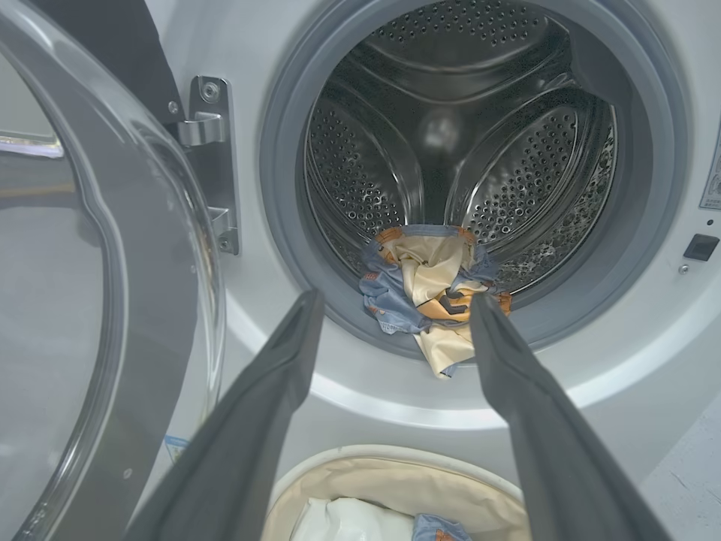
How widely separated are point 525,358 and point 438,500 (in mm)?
403

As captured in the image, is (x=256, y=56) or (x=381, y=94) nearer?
(x=256, y=56)

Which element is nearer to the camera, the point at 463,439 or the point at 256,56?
the point at 256,56

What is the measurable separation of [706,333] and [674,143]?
0.179 meters

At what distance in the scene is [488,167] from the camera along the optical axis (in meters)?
0.588

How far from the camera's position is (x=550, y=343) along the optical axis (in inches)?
13.54

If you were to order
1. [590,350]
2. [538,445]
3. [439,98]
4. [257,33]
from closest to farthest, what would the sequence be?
[538,445] < [257,33] < [590,350] < [439,98]

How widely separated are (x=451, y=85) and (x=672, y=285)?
0.389 m

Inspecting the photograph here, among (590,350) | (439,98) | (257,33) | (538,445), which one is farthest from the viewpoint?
(439,98)

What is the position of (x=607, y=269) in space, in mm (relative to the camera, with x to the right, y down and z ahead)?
(215, -1, 300)

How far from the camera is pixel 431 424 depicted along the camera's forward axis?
399mm

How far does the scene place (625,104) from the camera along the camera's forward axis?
0.245 metres

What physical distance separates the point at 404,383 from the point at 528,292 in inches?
6.41

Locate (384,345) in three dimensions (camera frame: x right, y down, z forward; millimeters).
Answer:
(24, 74, 373)

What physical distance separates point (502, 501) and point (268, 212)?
1.217 feet

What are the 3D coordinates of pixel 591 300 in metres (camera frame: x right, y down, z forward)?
(0.207, 0.027, 0.313)

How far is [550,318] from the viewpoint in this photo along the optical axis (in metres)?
0.333

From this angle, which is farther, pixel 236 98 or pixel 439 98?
pixel 439 98

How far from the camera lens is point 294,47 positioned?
0.805ft

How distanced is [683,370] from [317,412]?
36.7 cm

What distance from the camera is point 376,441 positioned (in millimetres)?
418

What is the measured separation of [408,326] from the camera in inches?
14.28

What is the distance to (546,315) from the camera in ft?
1.114
